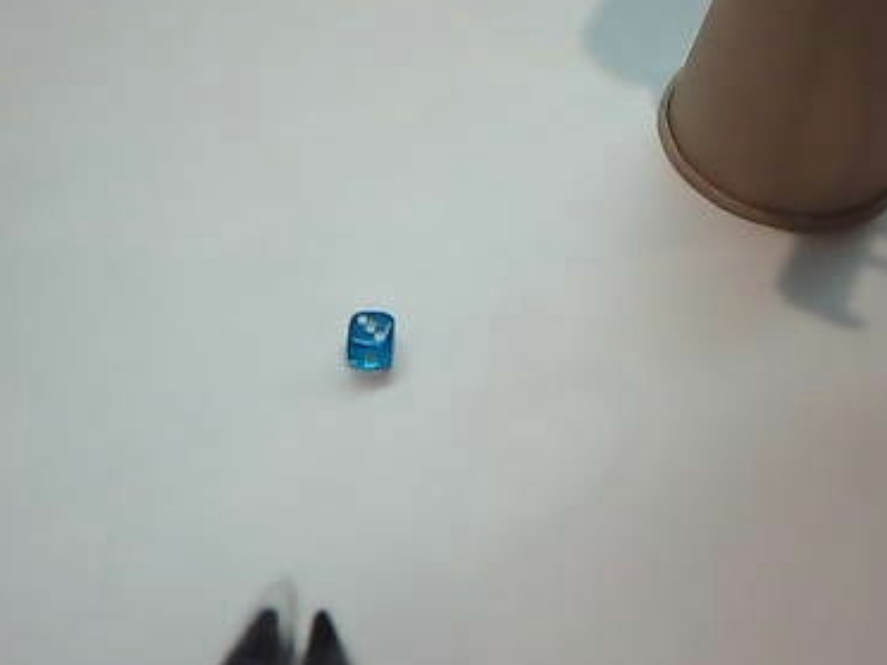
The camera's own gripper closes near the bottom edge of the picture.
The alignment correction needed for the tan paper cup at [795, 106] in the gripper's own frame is 11.1 cm to the right and 3.0 cm down.
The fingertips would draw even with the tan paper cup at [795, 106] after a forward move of 19.7 cm.
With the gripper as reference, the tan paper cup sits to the right.
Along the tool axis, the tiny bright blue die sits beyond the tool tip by 15.9 cm.
